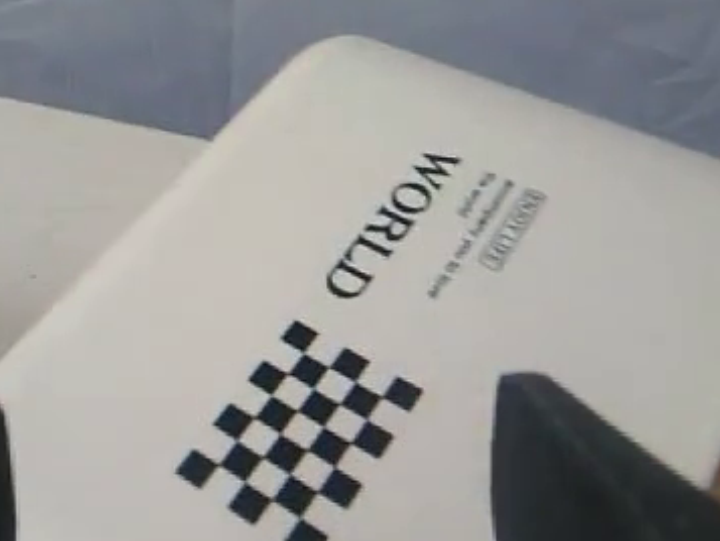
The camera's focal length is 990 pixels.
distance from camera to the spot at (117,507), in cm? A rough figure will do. 20
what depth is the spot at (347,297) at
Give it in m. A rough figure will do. 0.23
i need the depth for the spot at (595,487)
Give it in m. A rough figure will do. 0.10
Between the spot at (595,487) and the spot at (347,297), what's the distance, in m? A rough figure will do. 0.14
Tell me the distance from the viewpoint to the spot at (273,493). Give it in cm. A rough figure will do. 21
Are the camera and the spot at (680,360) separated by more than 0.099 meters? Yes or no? Yes.
